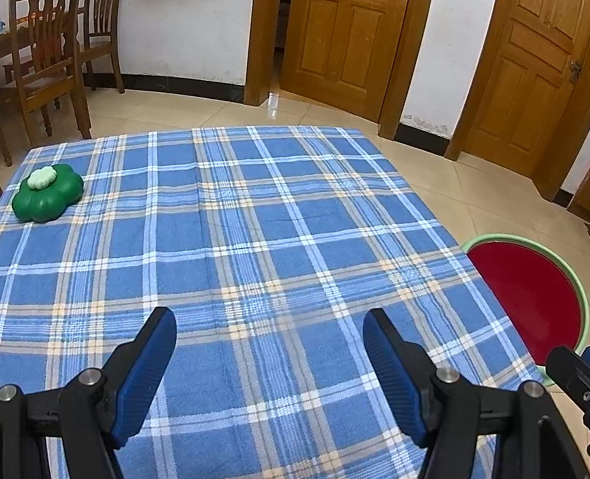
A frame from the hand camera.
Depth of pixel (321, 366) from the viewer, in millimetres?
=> Maybe 223 millimetres.
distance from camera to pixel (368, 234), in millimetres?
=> Its depth is about 334 millimetres.
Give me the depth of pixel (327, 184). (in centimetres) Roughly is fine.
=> The depth is 39 centimetres.
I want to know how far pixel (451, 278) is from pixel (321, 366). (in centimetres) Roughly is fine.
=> About 17 centimetres, straight-line.
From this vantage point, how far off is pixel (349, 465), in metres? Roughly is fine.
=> Its depth is about 0.17 metres.
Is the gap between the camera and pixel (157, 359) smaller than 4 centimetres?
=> No.
